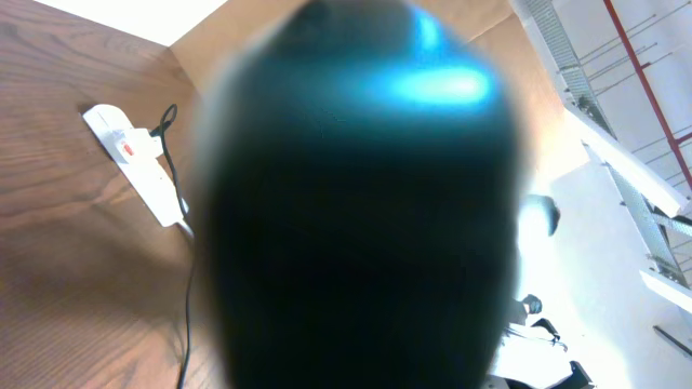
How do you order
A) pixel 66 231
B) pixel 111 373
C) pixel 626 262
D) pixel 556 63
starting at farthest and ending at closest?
1. pixel 626 262
2. pixel 556 63
3. pixel 66 231
4. pixel 111 373

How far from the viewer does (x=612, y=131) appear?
3013 millimetres

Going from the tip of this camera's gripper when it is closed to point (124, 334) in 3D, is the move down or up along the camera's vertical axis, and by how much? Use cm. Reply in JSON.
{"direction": "down", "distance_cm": 12.8}

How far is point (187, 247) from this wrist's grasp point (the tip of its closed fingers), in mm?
552

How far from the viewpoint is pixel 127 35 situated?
0.755m

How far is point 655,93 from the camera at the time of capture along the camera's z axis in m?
2.635

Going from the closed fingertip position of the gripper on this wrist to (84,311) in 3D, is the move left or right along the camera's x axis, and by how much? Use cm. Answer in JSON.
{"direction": "left", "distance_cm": 28.3}

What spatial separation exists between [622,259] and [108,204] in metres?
4.235

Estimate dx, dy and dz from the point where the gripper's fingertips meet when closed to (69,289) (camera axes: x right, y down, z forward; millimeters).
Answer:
(-297, 67, 276)

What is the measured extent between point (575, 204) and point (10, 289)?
3.953 metres

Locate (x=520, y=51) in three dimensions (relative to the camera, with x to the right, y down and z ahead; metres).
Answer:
(0.411, -0.343, 0.834)

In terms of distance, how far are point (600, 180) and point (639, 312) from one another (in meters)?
1.391

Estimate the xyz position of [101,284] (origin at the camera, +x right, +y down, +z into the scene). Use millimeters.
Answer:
(-290, 105, 407)

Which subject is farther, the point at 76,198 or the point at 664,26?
the point at 664,26

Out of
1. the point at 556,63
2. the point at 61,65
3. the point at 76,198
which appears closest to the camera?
the point at 76,198

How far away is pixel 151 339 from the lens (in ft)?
1.409

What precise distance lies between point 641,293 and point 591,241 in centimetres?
72.0

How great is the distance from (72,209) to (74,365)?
0.608 feet

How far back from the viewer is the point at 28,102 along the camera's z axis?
445 mm

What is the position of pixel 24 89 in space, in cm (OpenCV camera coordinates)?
(-42.0, -13.7, 45.0)

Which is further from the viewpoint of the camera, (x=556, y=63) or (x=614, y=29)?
(x=556, y=63)

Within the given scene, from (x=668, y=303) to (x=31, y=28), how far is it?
15.745 feet

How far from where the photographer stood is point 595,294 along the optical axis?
11.360ft

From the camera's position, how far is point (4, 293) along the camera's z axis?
0.319 m

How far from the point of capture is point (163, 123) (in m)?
0.523

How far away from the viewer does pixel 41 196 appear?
397mm

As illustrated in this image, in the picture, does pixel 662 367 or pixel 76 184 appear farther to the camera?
pixel 662 367
